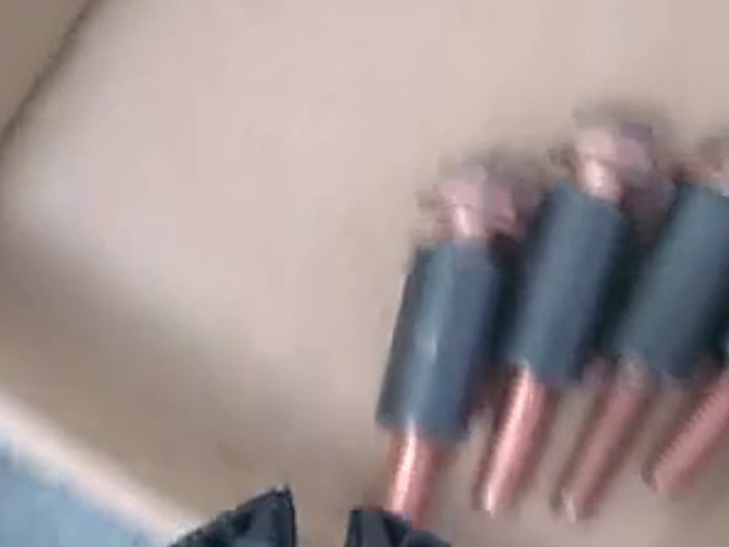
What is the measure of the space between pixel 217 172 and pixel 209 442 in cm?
5.7

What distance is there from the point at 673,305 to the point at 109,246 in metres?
0.12

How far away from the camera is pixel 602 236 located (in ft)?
0.71

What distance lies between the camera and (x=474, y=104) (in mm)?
236

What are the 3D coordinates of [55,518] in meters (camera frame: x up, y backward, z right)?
(-0.054, -0.241, -0.068)

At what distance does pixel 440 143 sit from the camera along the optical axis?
0.24 metres

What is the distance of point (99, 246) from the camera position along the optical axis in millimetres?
238

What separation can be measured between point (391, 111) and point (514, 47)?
2.9 cm

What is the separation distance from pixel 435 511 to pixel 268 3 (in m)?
0.11

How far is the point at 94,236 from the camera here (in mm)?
238

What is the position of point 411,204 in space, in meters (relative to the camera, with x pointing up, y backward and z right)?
(0.015, -0.237, 0.010)

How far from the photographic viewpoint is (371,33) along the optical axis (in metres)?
0.24

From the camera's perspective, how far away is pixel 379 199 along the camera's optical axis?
237 mm

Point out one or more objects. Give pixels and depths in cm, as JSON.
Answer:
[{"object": "cardboard box", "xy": [254, 87], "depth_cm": 23.7}, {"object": "copper bolt", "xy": [435, 354], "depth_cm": 22.0}]

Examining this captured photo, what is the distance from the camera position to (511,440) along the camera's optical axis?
0.23m
